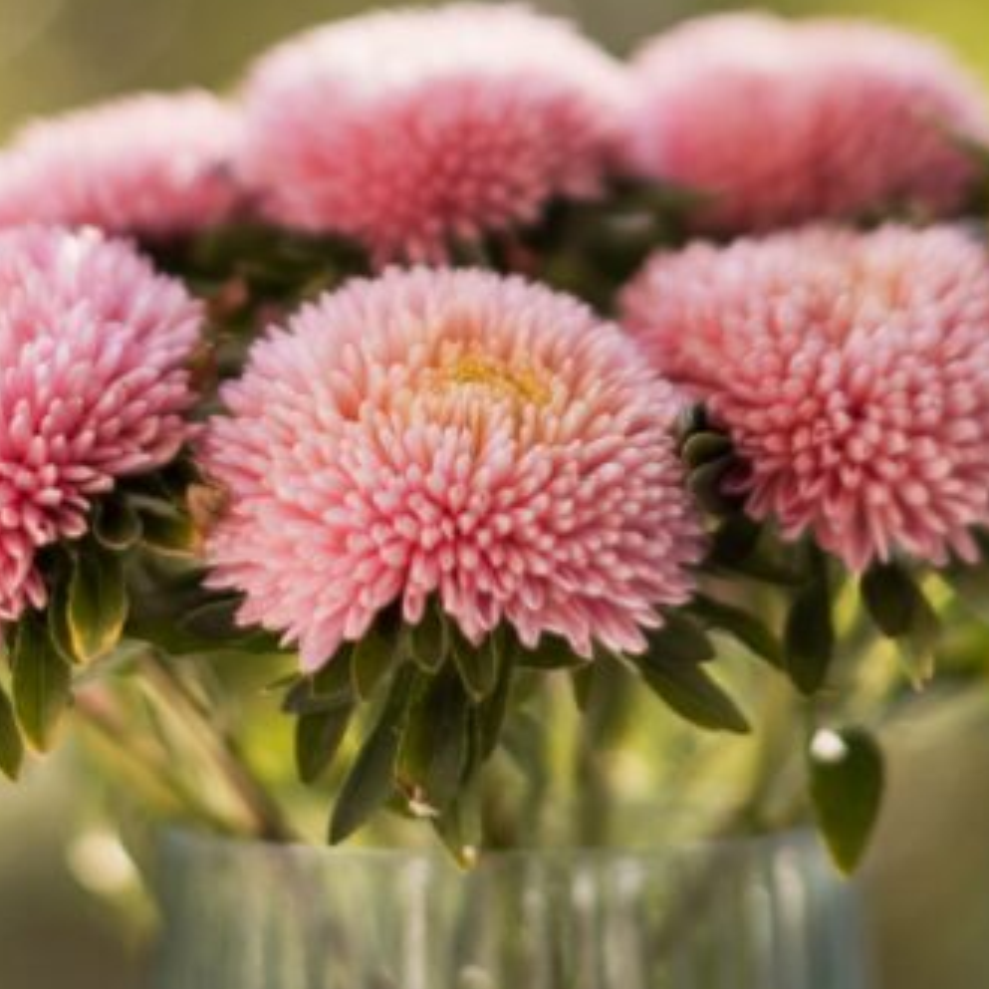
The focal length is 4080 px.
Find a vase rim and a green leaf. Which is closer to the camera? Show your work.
Vase rim: at (503, 856), depth ≈ 60.1 cm
Green leaf: at (374, 763), depth ≈ 54.2 cm
Compare the depths: 54.2 < 60.1
Answer: green leaf
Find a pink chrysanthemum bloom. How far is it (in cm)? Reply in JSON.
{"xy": [449, 470], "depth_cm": 53.1}
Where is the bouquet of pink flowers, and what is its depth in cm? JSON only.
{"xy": [503, 434], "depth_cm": 53.2}
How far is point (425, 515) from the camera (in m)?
0.530
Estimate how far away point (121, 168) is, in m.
0.625
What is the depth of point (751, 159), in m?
0.630
